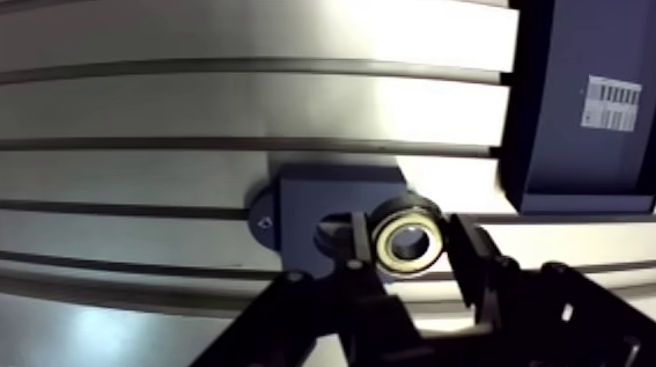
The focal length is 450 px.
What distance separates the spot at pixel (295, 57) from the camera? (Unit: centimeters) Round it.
Seen from the camera, the spot at pixel (295, 57) lies at a depth of 25cm.
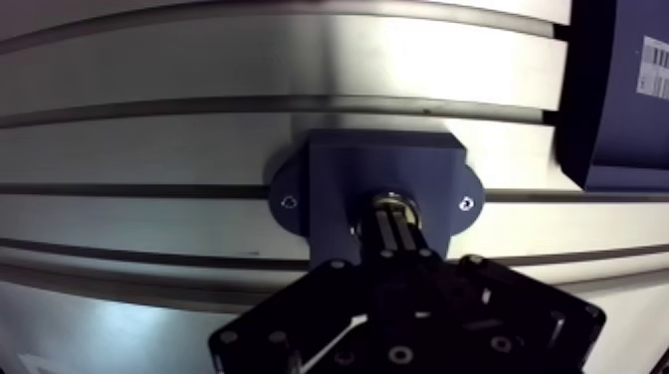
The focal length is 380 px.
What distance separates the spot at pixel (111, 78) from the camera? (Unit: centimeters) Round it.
Seen from the camera, the spot at pixel (111, 78) lies at a depth of 18cm.
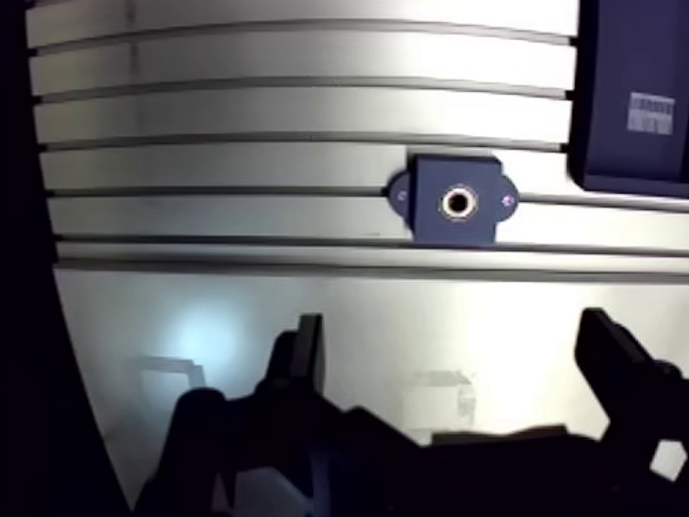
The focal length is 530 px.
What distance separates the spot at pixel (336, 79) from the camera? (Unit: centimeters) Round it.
Seen from the camera, the spot at pixel (336, 79) lies at a depth of 44cm.
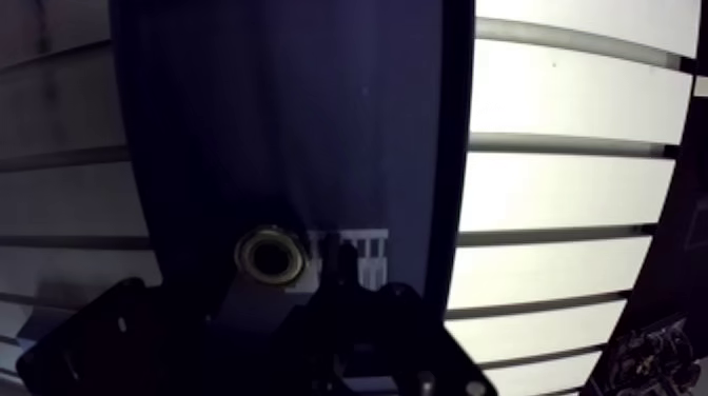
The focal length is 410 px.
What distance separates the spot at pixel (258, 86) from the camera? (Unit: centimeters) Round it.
Seen from the camera, the spot at pixel (258, 86) lies at a depth of 15cm.
